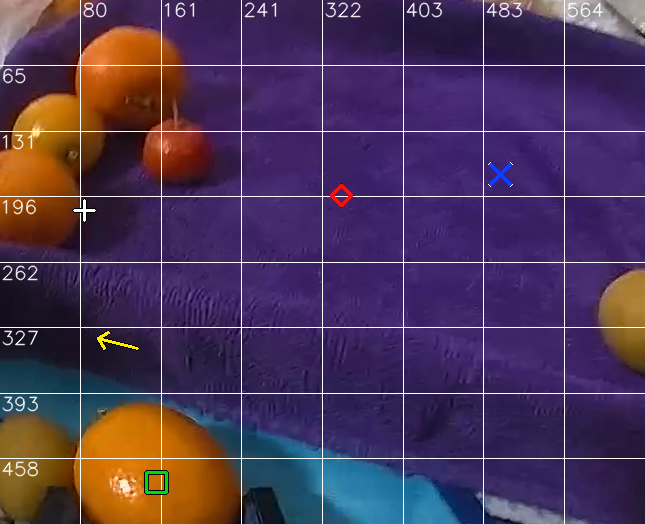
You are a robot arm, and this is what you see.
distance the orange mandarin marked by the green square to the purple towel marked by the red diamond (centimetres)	12.3
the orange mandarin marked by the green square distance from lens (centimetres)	9.9
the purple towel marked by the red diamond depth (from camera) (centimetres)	19.9
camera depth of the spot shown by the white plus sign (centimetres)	19.1
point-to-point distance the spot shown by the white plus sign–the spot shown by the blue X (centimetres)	14.7
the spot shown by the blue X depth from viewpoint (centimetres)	21.2
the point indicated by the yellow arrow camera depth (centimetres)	13.3
